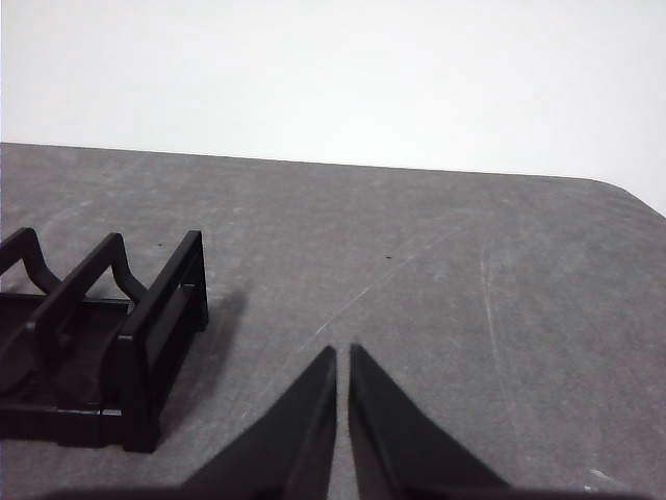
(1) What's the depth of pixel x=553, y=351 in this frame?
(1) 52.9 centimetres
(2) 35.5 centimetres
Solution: (2) 35.5 centimetres
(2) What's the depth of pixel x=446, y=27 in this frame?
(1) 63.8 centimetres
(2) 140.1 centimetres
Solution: (1) 63.8 centimetres
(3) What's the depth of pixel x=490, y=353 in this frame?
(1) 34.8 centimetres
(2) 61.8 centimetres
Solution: (1) 34.8 centimetres
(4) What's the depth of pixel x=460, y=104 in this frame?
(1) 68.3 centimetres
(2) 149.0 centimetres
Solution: (1) 68.3 centimetres
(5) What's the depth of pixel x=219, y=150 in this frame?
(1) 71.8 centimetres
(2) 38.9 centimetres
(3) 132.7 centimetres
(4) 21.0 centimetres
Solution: (1) 71.8 centimetres
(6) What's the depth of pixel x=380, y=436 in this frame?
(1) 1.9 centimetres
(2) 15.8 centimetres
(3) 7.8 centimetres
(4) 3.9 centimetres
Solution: (3) 7.8 centimetres
